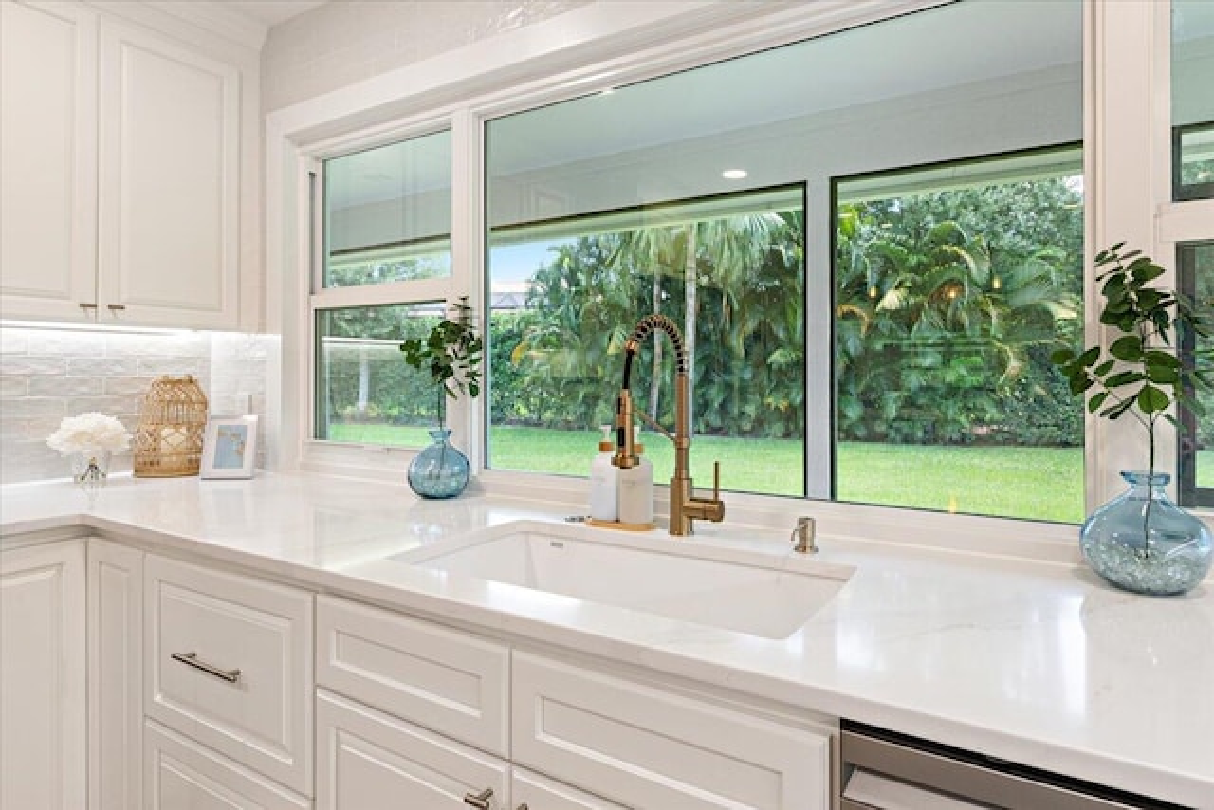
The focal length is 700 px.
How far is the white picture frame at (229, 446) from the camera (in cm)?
235.9
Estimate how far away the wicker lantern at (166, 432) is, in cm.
241.8
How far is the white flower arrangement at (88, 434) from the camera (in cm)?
213.9
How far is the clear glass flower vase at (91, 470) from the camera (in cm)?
220.2
